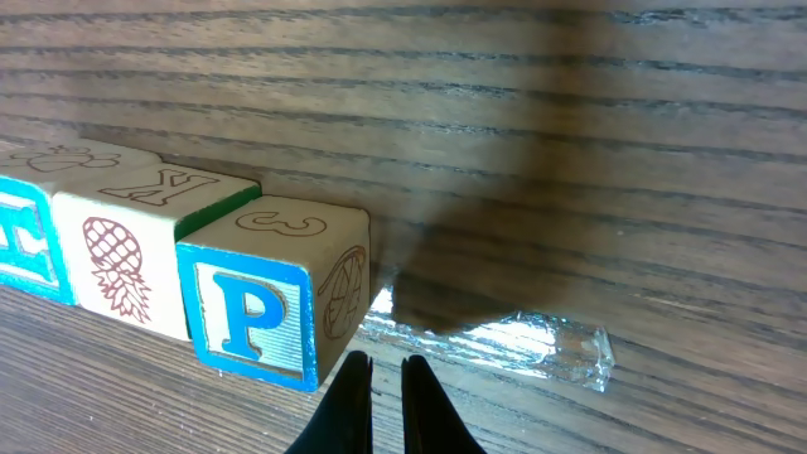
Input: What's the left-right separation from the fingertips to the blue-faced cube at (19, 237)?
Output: Roughly 3.4 in to the left for the blue-faced cube at (19, 237).
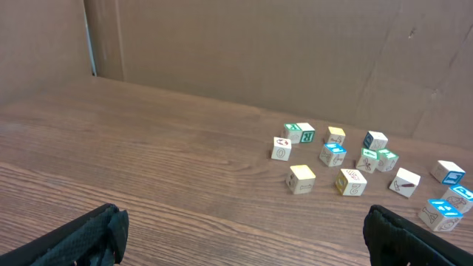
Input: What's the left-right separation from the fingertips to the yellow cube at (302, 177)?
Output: Roughly 3.8 in to the right for the yellow cube at (302, 177).
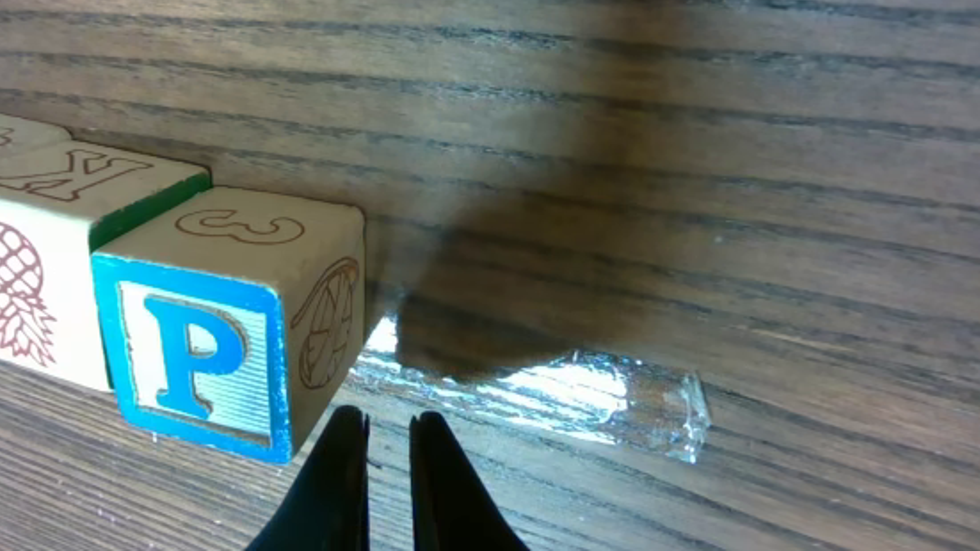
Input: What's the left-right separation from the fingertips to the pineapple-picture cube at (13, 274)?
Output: Roughly 2.3 in to the left for the pineapple-picture cube at (13, 274).
